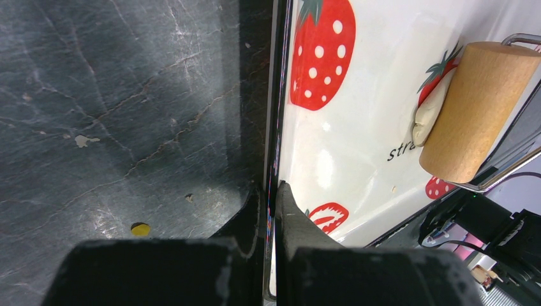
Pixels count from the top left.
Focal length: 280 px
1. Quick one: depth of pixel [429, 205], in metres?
0.369
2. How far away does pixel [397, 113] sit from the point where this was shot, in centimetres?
18.9
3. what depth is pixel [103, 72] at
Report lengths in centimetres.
8.1
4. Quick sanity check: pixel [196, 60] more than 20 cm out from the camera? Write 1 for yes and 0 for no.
0
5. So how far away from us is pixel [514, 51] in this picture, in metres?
0.170
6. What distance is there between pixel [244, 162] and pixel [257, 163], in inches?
0.3
